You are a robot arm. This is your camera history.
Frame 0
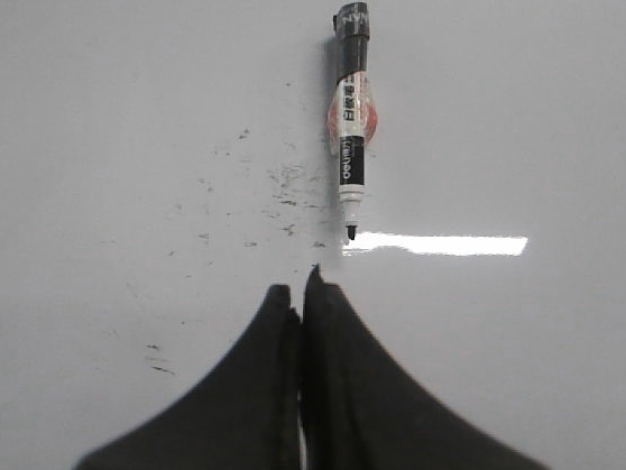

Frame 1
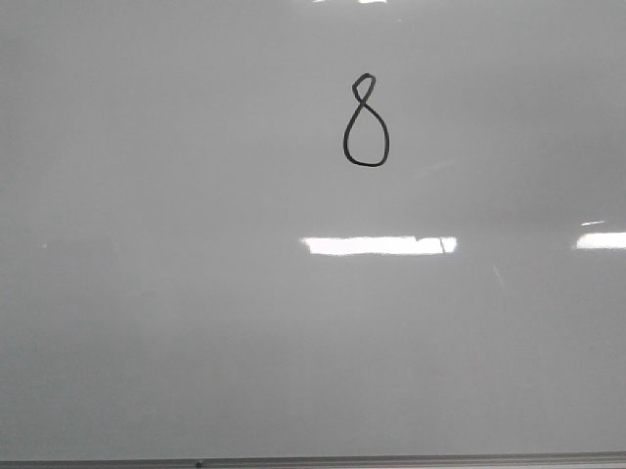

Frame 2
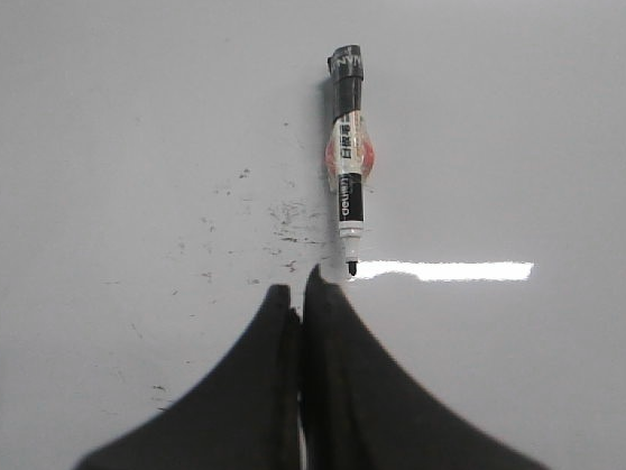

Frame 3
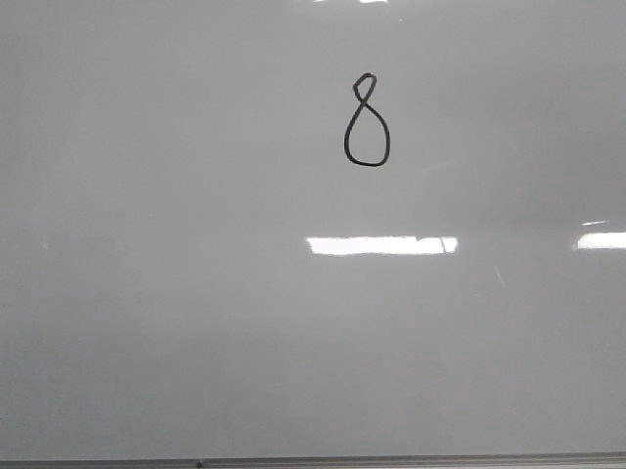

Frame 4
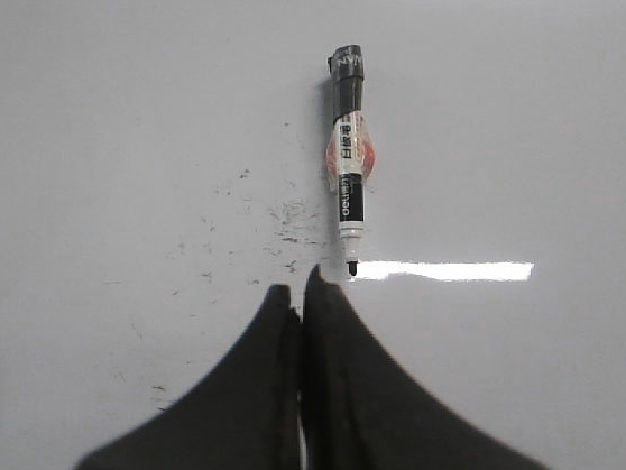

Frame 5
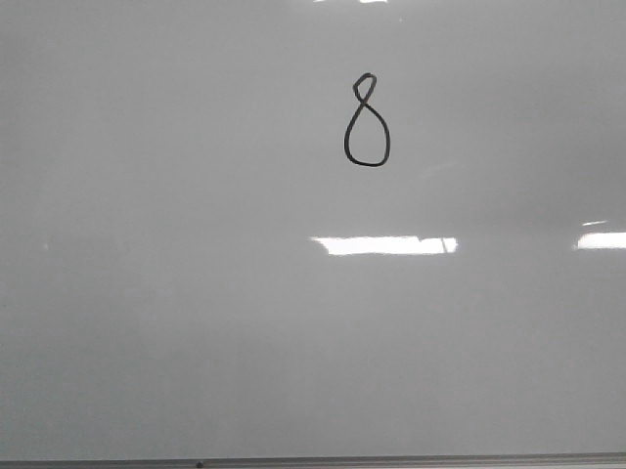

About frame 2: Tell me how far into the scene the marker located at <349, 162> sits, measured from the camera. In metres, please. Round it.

0.32 metres

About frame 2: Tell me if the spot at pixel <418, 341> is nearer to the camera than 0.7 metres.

Yes

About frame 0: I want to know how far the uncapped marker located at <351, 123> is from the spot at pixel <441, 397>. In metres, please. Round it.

0.16 metres

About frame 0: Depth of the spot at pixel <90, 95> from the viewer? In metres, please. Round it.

0.33 metres

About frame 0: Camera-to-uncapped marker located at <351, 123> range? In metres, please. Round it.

0.31 metres

